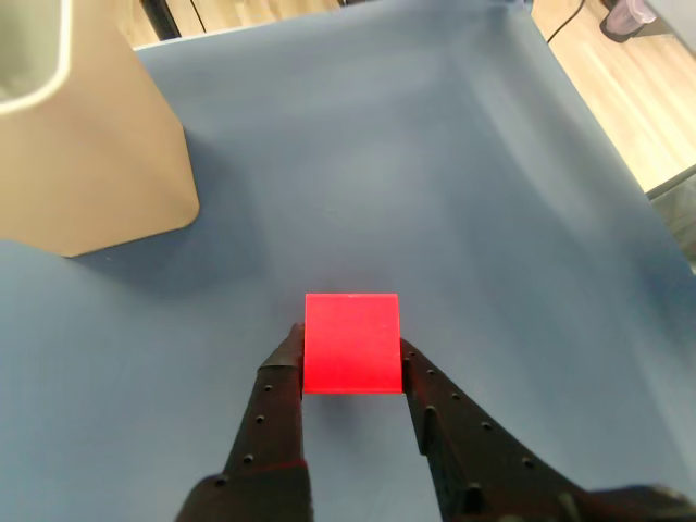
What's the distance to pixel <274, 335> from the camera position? ~179 millimeters
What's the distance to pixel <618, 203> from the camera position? ~222 millimeters
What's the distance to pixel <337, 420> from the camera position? ~165 millimeters
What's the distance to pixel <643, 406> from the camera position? ~185 millimeters
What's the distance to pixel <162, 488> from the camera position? ~153 millimeters
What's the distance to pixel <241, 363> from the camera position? ~174 millimeters
